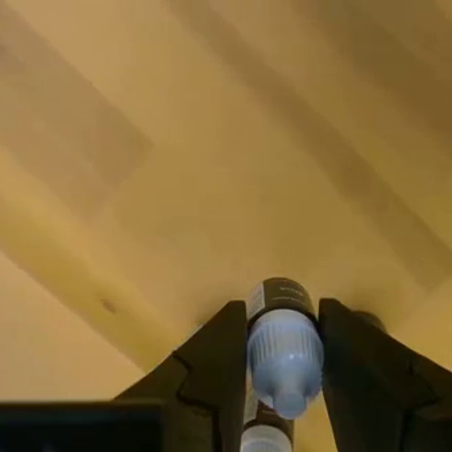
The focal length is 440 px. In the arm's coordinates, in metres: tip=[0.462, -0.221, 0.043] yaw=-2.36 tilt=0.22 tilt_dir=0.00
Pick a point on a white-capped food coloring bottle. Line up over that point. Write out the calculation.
White-capped food coloring bottle: at (283, 353)
Spot straight below the gripper: (287, 322)
Gap right in the picture ≈ 0.001 m
Gap up in the picture ≈ 0.001 m
Picture right, in the arm's axes = (cos(yaw), sin(yaw)) = (cos(-2.36), sin(-2.36)) = (-0.710, -0.704)
Picture up, in the arm's axes = (-sin(yaw), cos(yaw)) = (0.704, -0.710)
Move = gap right × picture right + gap up × picture up = 0.001 × (-0.710, -0.704) + 0.001 × (0.704, -0.710) = (0.000, -0.001) m
Goal = tip + move = (0.462, -0.221) + (0.000, -0.001) = (0.462, -0.222) m
Length of the move = √(0.000² + (-0.001)²) = 0.001 m
Lined up to begin with (within 0.02 m)? 0.001 < 0.02, so yes
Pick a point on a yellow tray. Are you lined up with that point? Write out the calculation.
Yellow tray: at (215, 175)
Spot straight below the gripper: (287, 322)
Gap right in the picture ≈ -0.026 m
Gap up in the picture ≈ 0.035 m
Picture right, in the arm's axes = (cos(yaw), sin(yaw)) = (cos(-2.36), sin(-2.36)) = (-0.710, -0.704)
Picture up, in the arm's axes = (-sin(yaw), cos(yaw)) = (0.704, -0.710)
Move = gap right × picture right + gap up × picture up = -0.026 × (-0.710, -0.704) + 0.035 × (0.704, -0.710) = (0.043, -0.007) m
Goal = tip + move = (0.462, -0.221) + (0.043, -0.007) = (0.505, -0.228) m
Length of the move = √(0.043² + (-0.007)²) = 0.044 m
Lined up (within 0.02 m)? 0.044 ≥ 0.02, so no
